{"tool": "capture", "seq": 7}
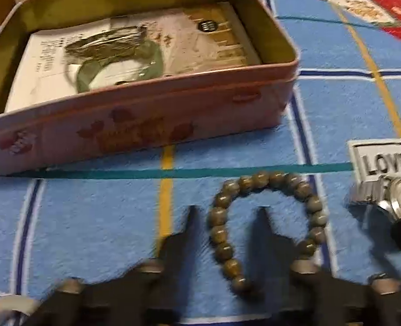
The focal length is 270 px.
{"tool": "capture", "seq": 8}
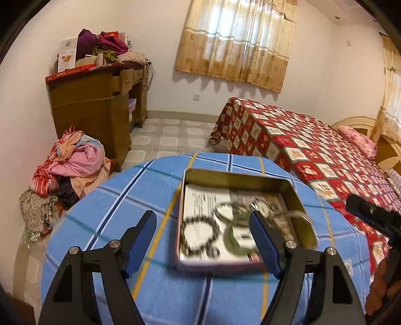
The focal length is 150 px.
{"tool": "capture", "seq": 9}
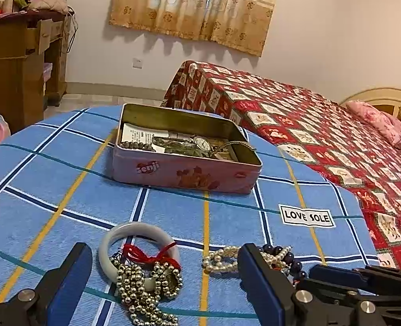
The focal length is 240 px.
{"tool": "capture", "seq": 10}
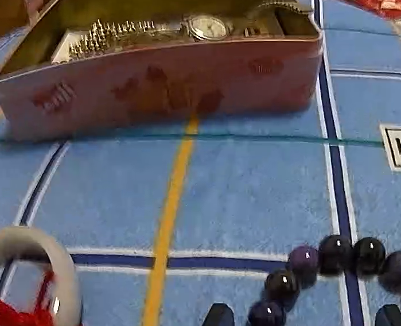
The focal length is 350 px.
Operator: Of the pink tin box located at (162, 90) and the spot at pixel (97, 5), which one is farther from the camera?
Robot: the spot at pixel (97, 5)
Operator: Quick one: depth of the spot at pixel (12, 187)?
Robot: 7.3 in
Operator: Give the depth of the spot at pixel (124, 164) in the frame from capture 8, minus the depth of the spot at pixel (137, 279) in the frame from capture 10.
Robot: 41.6 in
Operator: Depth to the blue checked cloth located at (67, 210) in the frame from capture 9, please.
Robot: 8.7 in
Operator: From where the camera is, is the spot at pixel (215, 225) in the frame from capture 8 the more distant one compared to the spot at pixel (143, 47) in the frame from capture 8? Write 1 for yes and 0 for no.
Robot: 0
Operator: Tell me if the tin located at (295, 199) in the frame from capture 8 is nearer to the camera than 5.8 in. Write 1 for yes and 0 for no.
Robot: 0
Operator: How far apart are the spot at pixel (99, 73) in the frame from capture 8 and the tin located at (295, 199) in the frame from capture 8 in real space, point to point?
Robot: 43.1 in
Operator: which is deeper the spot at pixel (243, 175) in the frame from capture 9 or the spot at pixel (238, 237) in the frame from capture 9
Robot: the spot at pixel (243, 175) in the frame from capture 9
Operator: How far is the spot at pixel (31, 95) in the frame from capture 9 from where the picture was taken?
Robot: 39.8 in
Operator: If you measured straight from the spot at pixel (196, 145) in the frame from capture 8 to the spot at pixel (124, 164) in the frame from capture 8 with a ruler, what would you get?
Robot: 30.2 in
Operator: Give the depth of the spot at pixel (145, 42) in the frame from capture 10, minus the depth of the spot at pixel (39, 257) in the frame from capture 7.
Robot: 5.7 in
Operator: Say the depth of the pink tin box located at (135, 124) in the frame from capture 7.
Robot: 5.2 in
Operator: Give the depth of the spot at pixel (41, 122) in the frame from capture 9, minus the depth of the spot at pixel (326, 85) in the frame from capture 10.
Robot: 4.5 in
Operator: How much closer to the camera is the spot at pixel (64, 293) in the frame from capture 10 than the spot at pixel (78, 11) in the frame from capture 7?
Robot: 3.3 in
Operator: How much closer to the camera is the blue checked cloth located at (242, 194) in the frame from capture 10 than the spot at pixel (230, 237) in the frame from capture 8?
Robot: 1.7 in
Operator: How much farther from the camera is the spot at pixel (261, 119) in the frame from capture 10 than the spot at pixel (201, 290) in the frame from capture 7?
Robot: 3.7 in
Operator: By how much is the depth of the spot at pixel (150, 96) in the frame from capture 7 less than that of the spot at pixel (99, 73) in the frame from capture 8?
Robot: 20.1 in
